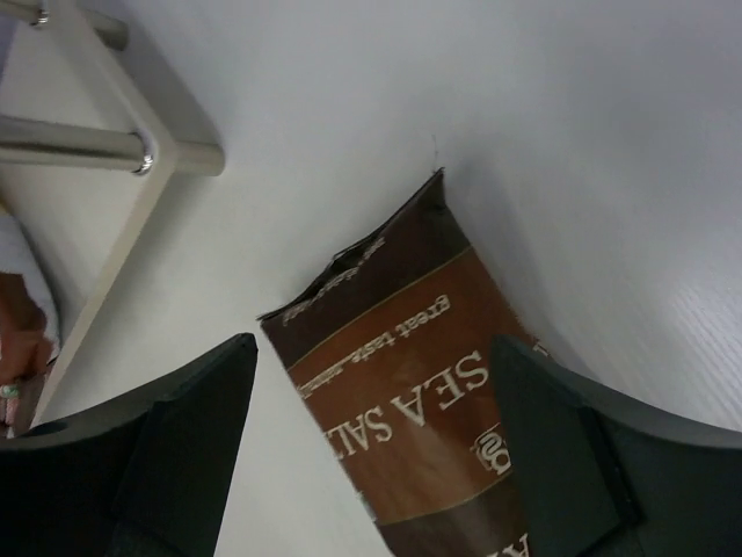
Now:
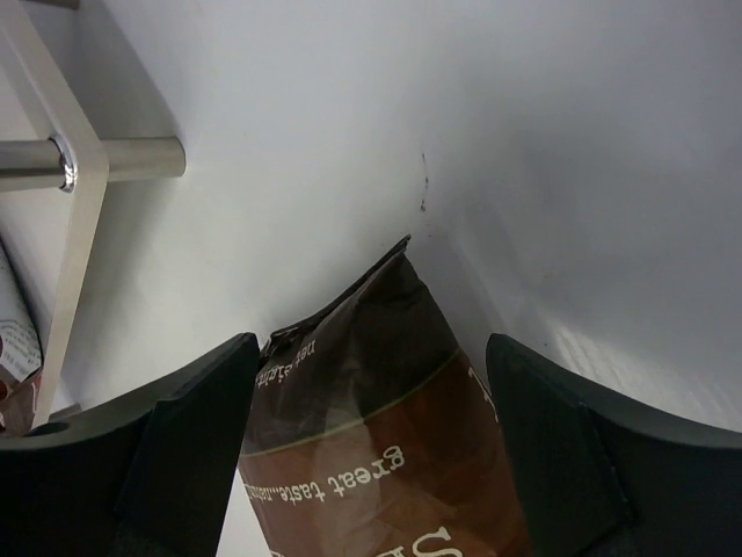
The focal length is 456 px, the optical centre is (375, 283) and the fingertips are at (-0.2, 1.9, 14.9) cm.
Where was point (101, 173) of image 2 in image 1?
[171, 162]
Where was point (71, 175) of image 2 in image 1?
[148, 162]
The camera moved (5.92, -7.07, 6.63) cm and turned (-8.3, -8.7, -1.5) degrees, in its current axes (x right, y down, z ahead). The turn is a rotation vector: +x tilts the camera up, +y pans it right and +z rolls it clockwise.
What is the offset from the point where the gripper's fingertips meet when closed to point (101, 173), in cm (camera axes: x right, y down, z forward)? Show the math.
In image 1: (171, 162)
Lens distortion: small
Without the rotation = (171, 162) rotated by (8.3, 8.7, 1.5) degrees = (246, 92)
Parallax in x = 246 - 101 = 145 px
Pixels from centre = 246 - 375 = -129 px
Depth = (focal length * move right - pixels from centre * move ahead) / parallax = (456 * 5.92 - (-129) * 6.63) / 145 = (2699.52 - (-855.27)) / 145 = 3554.79 / 145 = 24.5 cm
Right of the camera: about -14.9 cm
Down from the camera: about -6.0 cm
Offset = (right, down, depth) - fingertips = (-14.9, -6.0, 24.5) - (-0.2, 1.9, 14.9) = (-14.7, -7.9, 9.6) cm
Would the fingertips close on that exact spot? no
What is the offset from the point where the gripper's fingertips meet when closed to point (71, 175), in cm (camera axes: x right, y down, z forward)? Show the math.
In image 1: (148, 162)
Lens distortion: small
Without the rotation = (148, 162) rotated by (8.3, 8.7, 1.5) degrees = (224, 93)
Parallax in x = 224 - 71 = 153 px
Pixels from centre = 224 - 375 = -151 px
Depth = (focal length * move right - pixels from centre * move ahead) / parallax = (456 * 5.92 - (-151) * 6.63) / 153 = (2699.52 - (-1001.13)) / 153 = 3700.65 / 153 = 24.2 cm
Right of the camera: about -16.4 cm
Down from the camera: about -5.8 cm
Offset = (right, down, depth) - fingertips = (-16.4, -5.8, 24.2) - (-0.2, 1.9, 14.9) = (-16.2, -7.7, 9.3) cm
Would the fingertips close on that exact spot? no
